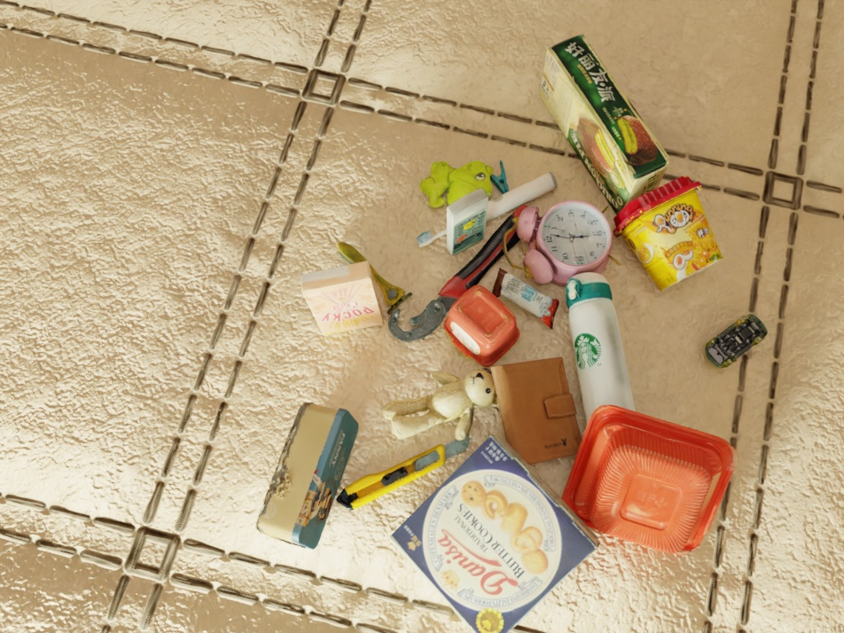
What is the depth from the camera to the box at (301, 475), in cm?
100.4
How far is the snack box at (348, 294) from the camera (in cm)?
104.2
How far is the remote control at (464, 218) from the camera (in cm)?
109.5
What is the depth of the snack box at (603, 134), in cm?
116.4
